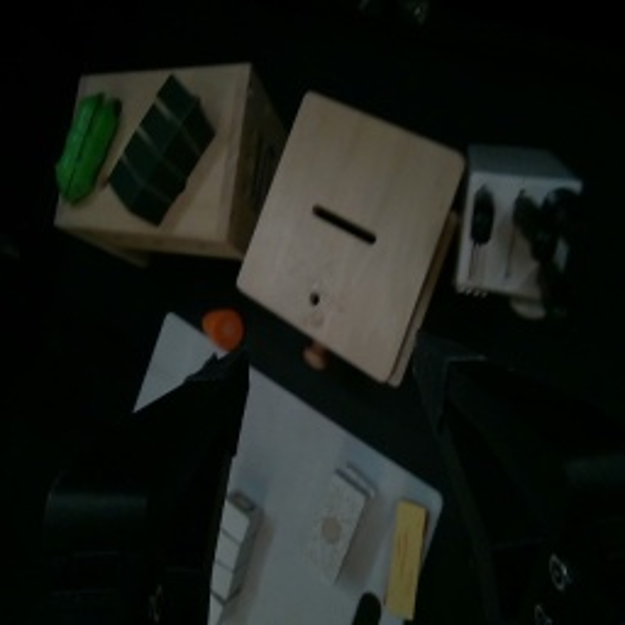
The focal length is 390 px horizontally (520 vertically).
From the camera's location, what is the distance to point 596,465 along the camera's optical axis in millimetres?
72

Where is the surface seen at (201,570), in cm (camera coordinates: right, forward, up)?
(-3.0, 10.0, -5.1)

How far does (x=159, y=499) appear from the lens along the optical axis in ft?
0.240

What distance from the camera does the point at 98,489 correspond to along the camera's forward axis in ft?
0.235

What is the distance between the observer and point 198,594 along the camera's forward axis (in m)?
0.098

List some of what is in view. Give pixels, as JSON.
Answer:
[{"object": "cleaver", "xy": [330, 518]}]

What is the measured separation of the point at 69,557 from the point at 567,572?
0.092 m

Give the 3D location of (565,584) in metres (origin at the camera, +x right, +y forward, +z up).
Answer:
(0.047, 0.072, -0.039)

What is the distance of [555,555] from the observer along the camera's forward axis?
0.074 metres

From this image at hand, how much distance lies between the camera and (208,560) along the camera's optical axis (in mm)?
102

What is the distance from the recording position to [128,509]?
0.230ft

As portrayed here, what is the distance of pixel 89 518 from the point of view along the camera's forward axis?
0.070m
